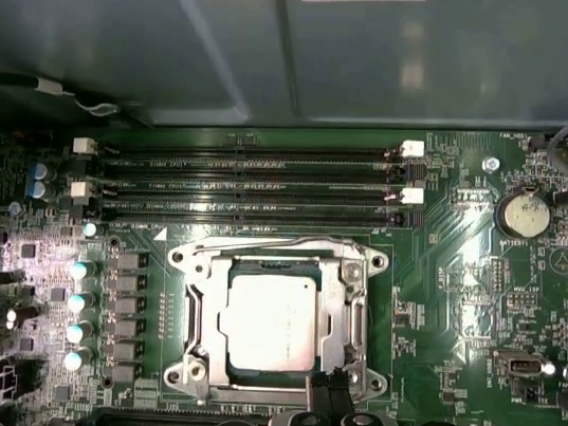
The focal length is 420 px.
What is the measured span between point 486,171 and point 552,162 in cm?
2.7

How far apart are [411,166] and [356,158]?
0.027 m

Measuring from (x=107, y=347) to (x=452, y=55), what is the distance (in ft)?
0.622

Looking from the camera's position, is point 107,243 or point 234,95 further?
point 107,243

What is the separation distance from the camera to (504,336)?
18.7 centimetres

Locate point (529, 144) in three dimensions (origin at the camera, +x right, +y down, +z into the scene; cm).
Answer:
(11.5, -3.2, 19.2)

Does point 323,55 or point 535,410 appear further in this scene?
point 535,410

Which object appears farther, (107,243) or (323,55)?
(107,243)

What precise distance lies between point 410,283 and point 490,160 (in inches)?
2.69

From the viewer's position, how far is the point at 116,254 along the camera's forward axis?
7.98 inches

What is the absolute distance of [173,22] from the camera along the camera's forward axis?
118 millimetres

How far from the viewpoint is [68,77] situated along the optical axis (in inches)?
6.34

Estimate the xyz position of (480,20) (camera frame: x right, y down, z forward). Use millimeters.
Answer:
(51, -50, 106)

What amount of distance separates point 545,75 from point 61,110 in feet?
0.646

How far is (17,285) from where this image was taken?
0.206 m

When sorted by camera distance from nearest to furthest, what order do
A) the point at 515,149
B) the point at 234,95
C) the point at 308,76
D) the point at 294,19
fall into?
1. the point at 294,19
2. the point at 308,76
3. the point at 234,95
4. the point at 515,149

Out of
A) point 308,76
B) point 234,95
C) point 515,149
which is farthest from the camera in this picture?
point 515,149

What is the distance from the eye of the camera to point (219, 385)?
189mm

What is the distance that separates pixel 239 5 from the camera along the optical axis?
0.103 meters

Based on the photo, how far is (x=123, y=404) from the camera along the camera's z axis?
197mm

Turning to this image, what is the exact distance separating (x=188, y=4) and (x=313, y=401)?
0.115 meters

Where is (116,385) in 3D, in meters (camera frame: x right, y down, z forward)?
(-0.079, 0.081, 0.199)

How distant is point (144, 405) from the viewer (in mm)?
196
